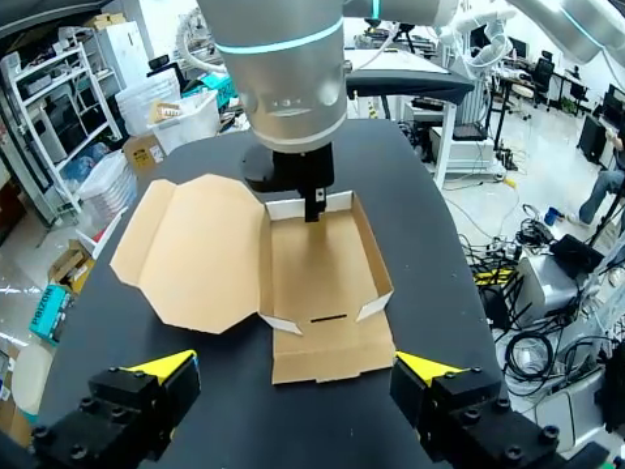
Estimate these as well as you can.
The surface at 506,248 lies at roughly 1223 mm from the camera.
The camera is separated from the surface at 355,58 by 1528 mm.
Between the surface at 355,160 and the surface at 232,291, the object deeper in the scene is the surface at 355,160.
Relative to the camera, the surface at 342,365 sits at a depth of 271 mm.
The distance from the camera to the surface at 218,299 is 268 mm.
